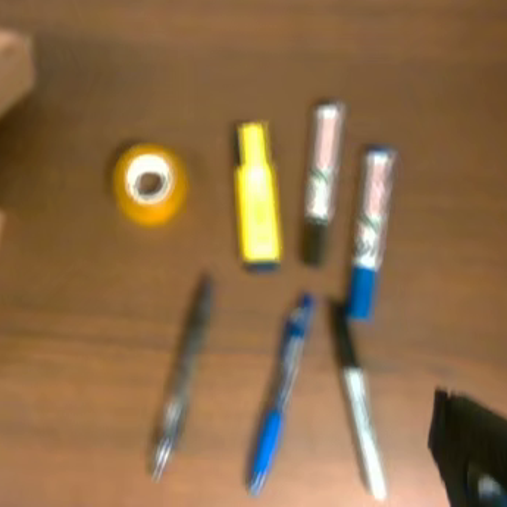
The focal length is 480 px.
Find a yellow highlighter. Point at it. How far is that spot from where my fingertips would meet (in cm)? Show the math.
Where the fingertips would meet: at (204, 415), depth: about 9.5 cm
Yellow highlighter: at (257, 193), depth: about 36.5 cm
Forward = object depth - fingertip depth = 36.5 - 9.5 = 27.0 cm
Right of the fingertips: about 4.0 cm
Down from the fingertips: about -7.1 cm
Straight-line distance = sqrt(forward^2 + right^2 + down^2) = sqrt(27.0^2 + 4.0^2 + (-7.1)^2) = 28.2 cm
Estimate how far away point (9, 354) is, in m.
0.341
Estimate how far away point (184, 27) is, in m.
0.417
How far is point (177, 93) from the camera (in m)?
0.400
